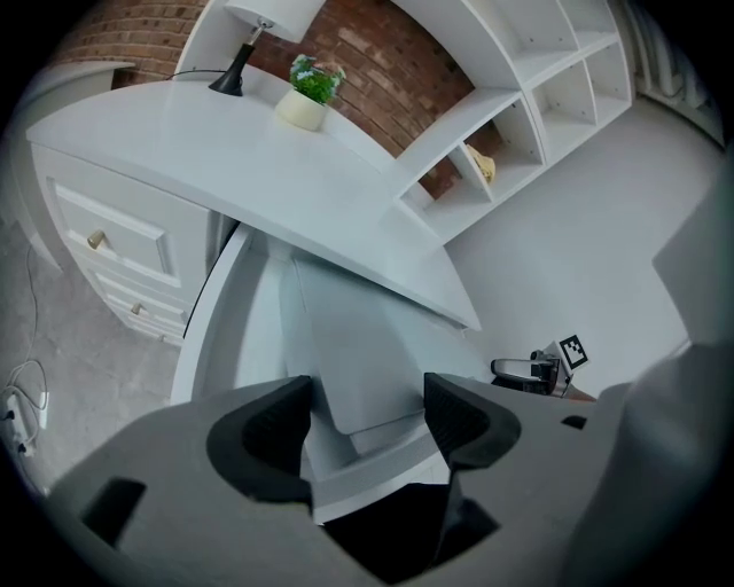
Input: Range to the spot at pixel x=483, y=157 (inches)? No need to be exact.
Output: 16 in
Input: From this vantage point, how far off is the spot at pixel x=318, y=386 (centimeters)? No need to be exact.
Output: 8 cm
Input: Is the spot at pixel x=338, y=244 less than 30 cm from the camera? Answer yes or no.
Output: Yes
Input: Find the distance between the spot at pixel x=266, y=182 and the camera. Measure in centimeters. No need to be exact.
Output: 16 cm
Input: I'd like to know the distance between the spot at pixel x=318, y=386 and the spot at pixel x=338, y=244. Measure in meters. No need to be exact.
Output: 0.15 m
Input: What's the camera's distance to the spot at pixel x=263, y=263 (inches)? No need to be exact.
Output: 10 in
